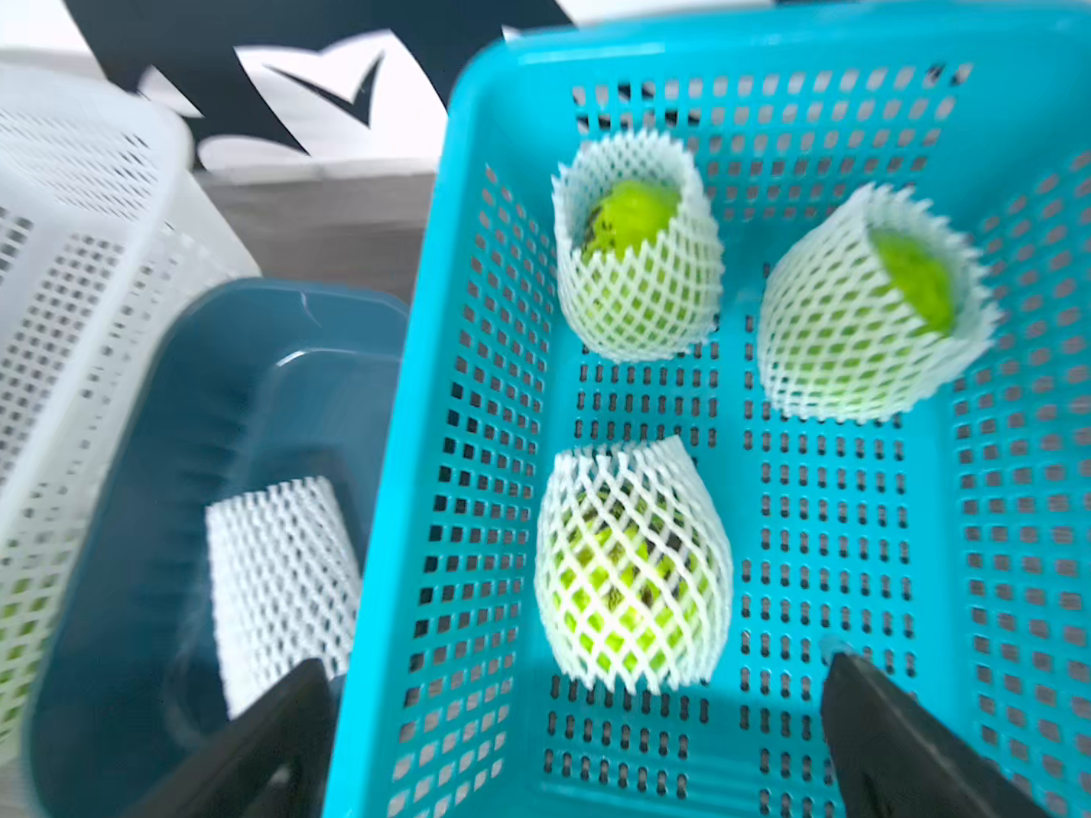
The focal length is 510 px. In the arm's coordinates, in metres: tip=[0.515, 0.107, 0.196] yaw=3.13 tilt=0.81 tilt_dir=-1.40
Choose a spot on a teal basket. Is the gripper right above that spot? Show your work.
Teal basket: pixel (1075, 481)
Where the gripper would land: (643, 628)
Offset right in the image ≈ 0.155 m
Offset up in the image ≈ 0.047 m
Image right, in the arm's axes = (cos(yaw), sin(yaw)) = (cos(3.13), sin(3.13)) = (-1.000, 0.012)
Image up, in the arm's axes = (-sin(yaw), cos(yaw)) = (-0.012, -1.000)
Move = offset right × image right + offset up × image up = 0.155 × (-1.000, 0.012) + 0.047 × (-0.012, -1.000) = (-0.156, -0.045) m
Target = tip + move = (0.515, 0.107) + (-0.156, -0.045) = (0.359, 0.062) m
Distance to move = √((-0.156)² + (-0.045)²) = 0.162 m
Lined up (within 0.02 m)? 0.162 ≥ 0.02, so no
